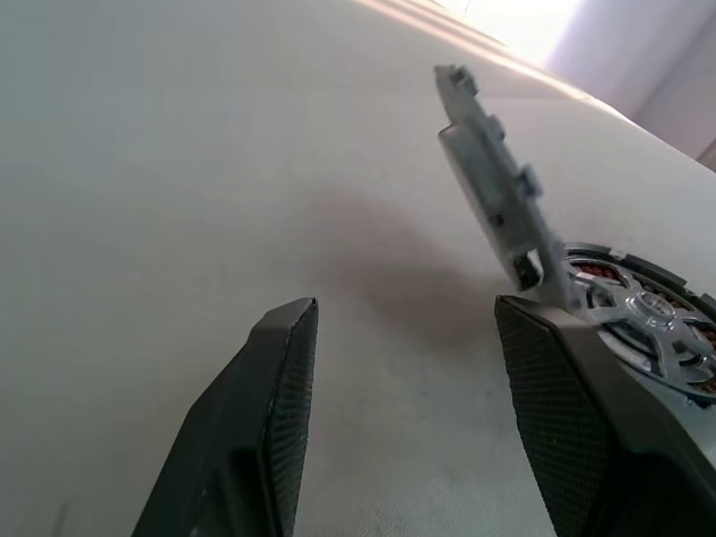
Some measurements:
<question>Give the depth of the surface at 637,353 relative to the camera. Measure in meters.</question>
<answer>0.173 m</answer>
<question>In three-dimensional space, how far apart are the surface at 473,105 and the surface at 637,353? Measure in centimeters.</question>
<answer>11.8 cm</answer>
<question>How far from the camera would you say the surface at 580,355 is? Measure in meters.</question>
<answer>0.068 m</answer>
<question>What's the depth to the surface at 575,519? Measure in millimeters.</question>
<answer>65 mm</answer>
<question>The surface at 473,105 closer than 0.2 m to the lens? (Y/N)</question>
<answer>Y</answer>
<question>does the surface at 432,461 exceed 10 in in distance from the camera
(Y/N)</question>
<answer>N</answer>
